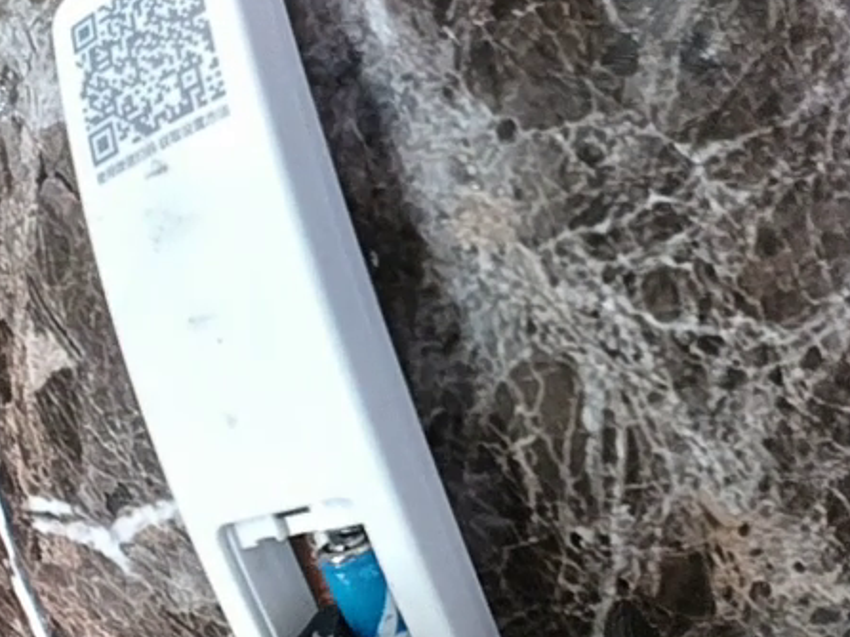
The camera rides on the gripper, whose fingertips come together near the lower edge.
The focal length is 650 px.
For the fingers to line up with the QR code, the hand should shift 5 cm left.
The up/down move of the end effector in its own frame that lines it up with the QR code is 8 cm up.
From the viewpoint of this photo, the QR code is 8 cm away.
